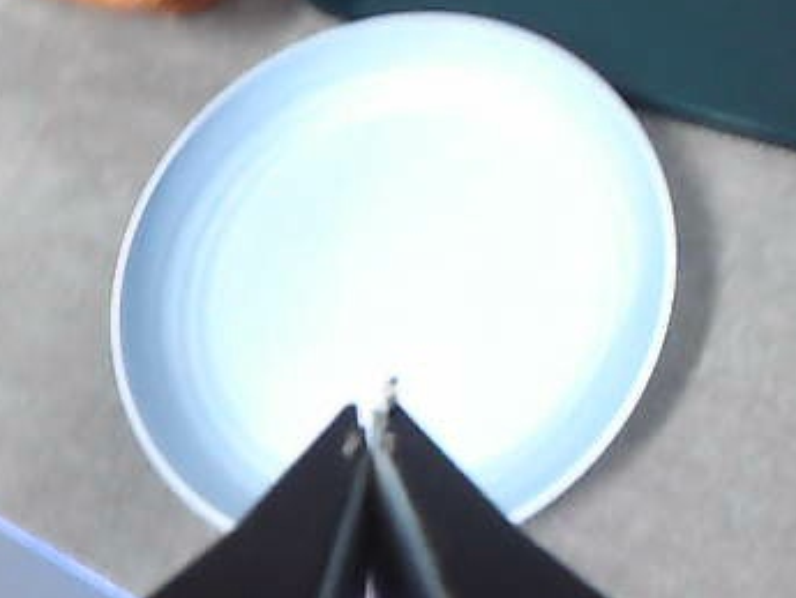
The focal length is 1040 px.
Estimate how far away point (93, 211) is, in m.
0.435
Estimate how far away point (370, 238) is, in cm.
38.8
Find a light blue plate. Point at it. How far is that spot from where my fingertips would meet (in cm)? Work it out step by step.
Where the fingertips would meet: pixel (379, 480), depth ~ 12.3 cm
Light blue plate: pixel (423, 199), depth ~ 38.7 cm
Ahead = object depth - fingertip depth = 38.7 - 12.3 = 26.4 cm
Right of the fingertips ~ 1.8 cm
Down from the fingertips ~ -4.1 cm
Total distance = sqrt(ahead**2 + right**2 + down**2) = sqrt(26.4**2 + 1.8**2 + (-4.1)**2) = 26.8 cm
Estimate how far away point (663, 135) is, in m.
0.367
